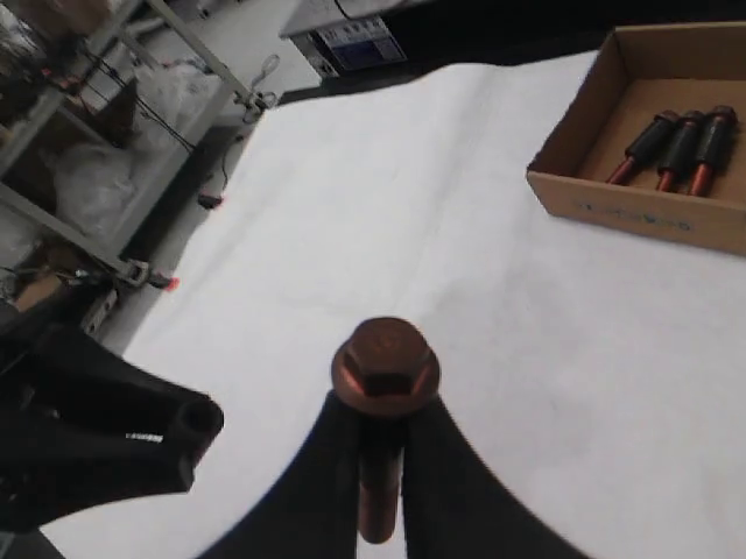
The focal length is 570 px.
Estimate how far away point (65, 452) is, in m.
0.186
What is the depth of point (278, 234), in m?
0.670
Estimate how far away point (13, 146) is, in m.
2.030
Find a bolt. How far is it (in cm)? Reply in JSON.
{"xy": [387, 354], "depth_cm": 9.5}
